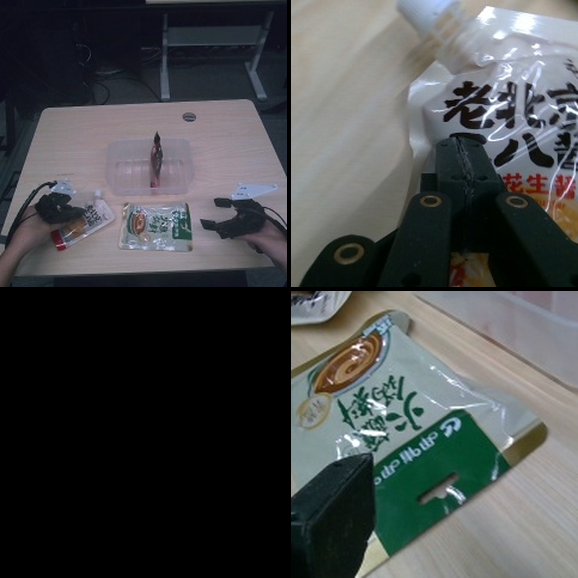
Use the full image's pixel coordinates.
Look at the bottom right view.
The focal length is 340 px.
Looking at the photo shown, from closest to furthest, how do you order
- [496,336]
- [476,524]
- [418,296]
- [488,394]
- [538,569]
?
[538,569], [476,524], [488,394], [496,336], [418,296]

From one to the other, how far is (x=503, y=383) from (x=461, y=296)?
66 mm

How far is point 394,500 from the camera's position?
6.75 inches

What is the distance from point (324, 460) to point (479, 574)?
0.373ft

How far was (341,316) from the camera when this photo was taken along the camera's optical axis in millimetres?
319

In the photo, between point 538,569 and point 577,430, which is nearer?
point 538,569

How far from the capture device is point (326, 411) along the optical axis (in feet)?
0.743

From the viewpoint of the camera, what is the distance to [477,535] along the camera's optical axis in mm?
153

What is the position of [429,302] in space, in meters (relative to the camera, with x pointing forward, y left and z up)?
(0.291, 0.004, 0.111)

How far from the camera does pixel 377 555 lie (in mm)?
159

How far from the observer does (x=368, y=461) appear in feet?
0.300

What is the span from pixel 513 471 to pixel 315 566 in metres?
0.121

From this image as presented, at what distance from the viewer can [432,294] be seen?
0.268 metres

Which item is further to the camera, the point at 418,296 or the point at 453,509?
the point at 418,296

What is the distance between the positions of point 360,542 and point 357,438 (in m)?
0.127

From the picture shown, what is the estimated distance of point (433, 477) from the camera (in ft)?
0.564

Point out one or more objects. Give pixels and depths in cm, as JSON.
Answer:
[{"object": "green packet", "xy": [396, 430], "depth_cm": 19.9}]

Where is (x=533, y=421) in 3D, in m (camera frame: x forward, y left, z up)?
(0.177, -0.053, 0.007)
